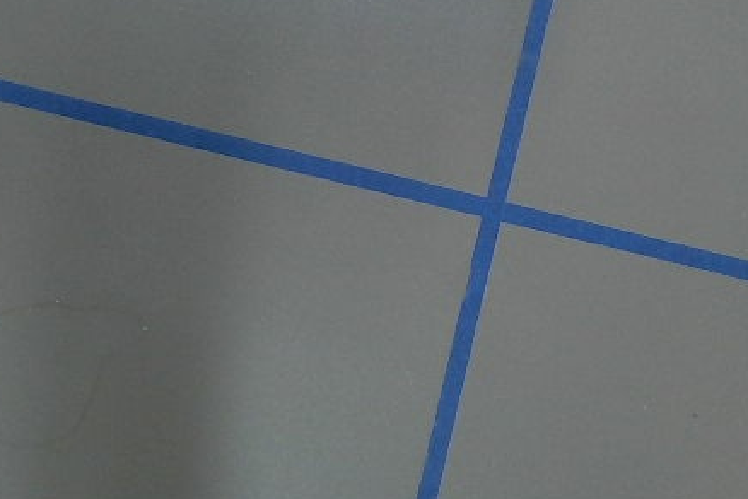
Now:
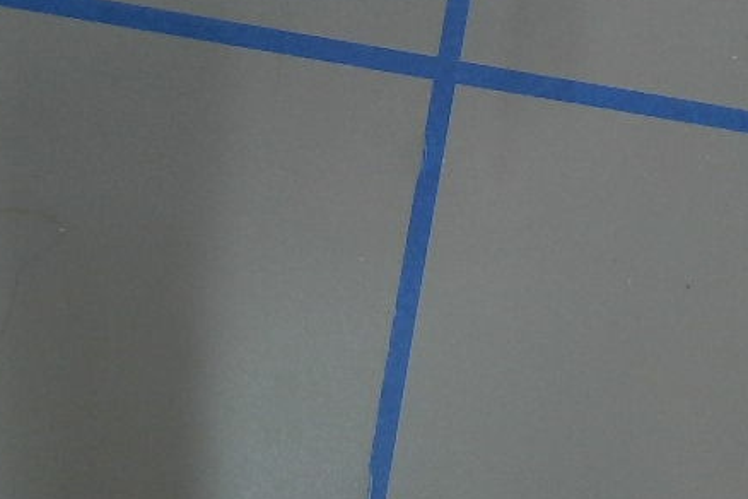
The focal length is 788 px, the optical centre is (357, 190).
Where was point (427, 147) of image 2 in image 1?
[473, 276]
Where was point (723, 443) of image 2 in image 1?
out of view
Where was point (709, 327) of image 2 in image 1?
[713, 452]
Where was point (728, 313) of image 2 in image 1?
[730, 441]
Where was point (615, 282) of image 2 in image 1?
[631, 407]
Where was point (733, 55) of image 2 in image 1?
[742, 213]
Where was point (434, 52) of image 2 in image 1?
[484, 193]
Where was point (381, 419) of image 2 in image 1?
out of view
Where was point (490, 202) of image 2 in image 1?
[525, 328]
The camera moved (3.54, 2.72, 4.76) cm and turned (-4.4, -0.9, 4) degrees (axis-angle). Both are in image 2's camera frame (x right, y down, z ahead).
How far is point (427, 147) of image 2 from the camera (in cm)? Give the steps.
Match in image 1: (473, 276)
Lens distortion: small
Corrected for the turn = (473, 276) rotated by (4.4, 0.9, -4) degrees = (489, 207)
Disparity in x = 489 - 427 = 62 px
Pixels from centre = 489 - 357 = 132 px
Depth = (focal length × move right - pixels from centre × move ahead) / disparity = (788 × 3.54 - 132 × 4.76) / 62 = (2789.52 - 628.32) / 62 = 2161.2 / 62 = 34.9 cm
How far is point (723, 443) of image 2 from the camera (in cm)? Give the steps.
Match in image 1: out of view, so can't triangulate
Depth ≈ 36.8 cm
